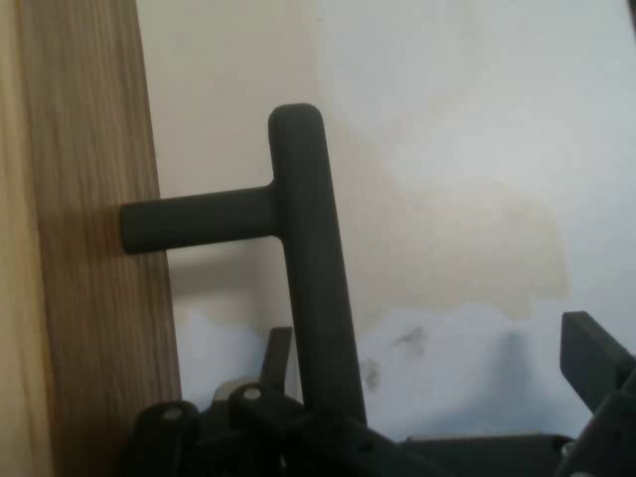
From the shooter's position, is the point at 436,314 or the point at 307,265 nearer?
the point at 307,265

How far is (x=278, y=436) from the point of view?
0.373 feet

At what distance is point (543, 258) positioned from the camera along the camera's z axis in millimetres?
227

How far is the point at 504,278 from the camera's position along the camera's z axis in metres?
0.226

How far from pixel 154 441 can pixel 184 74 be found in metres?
0.162

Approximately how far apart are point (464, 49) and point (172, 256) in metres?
0.139

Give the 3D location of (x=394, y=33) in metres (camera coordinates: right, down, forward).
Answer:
(0.029, -0.080, 0.237)

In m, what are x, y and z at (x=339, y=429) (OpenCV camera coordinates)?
(0.004, 0.034, 0.107)

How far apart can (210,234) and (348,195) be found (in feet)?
0.289

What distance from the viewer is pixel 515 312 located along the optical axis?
0.737 ft

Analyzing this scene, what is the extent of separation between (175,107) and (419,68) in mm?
96

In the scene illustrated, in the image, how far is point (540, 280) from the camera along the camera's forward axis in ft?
0.742

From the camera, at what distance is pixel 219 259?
0.226 meters

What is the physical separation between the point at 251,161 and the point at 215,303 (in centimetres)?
5.6

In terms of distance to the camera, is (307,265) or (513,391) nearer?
(307,265)

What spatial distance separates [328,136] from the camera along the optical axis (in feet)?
0.759

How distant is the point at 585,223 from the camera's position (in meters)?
0.230

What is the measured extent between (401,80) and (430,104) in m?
0.015

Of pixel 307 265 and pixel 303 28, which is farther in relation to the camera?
pixel 303 28

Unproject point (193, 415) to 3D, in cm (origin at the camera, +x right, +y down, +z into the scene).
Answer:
(-2.5, 3.5, 11.9)

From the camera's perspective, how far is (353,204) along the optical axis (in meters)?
0.228
